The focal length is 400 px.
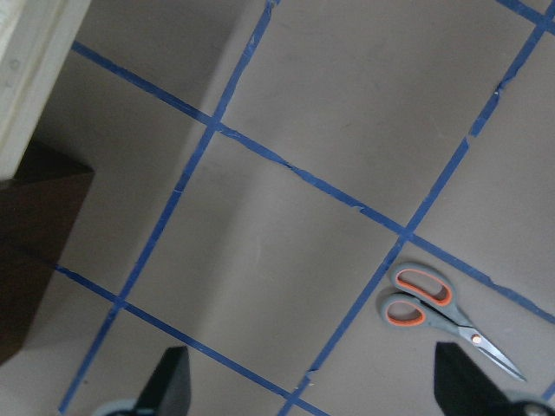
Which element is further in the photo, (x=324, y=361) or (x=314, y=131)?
(x=324, y=361)

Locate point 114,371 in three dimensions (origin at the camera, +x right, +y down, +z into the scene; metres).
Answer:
(-0.209, 0.206, 0.495)

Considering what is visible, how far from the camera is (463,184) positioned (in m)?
0.413

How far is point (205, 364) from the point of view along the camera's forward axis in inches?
18.94

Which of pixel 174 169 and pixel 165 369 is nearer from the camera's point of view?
pixel 165 369

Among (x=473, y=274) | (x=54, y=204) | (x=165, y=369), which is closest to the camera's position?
(x=165, y=369)

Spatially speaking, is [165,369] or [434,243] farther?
[434,243]

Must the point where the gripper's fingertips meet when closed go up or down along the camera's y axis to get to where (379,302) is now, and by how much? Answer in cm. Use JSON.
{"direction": "down", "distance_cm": 4.9}

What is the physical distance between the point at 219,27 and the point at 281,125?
0.379 ft

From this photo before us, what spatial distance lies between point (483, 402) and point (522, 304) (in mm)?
384

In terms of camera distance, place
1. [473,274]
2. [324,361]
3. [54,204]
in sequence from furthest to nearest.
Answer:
[324,361]
[473,274]
[54,204]

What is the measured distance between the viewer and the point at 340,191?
16.77 inches

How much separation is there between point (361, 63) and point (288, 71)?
0.239 ft

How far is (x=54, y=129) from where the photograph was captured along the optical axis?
1.448ft

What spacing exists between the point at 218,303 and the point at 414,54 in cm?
34.0

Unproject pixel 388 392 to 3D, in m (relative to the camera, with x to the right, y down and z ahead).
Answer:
(0.124, 0.218, 0.467)

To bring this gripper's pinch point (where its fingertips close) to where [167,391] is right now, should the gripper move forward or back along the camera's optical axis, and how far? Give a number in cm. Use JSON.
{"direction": "back", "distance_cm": 4.4}

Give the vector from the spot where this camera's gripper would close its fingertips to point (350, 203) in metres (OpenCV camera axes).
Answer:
(0.062, -0.062, 0.268)

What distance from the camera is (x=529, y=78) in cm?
38.7

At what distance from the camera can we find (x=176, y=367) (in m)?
0.128

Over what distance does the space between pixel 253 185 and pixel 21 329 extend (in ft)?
1.078

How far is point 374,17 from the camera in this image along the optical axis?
38.9cm

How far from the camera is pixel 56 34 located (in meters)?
0.298

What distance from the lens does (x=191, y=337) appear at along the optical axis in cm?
47.6

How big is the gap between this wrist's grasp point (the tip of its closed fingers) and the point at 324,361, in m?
0.333

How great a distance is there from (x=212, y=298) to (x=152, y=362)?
0.117 metres

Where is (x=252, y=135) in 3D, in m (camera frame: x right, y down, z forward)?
(-0.032, -0.073, 0.423)
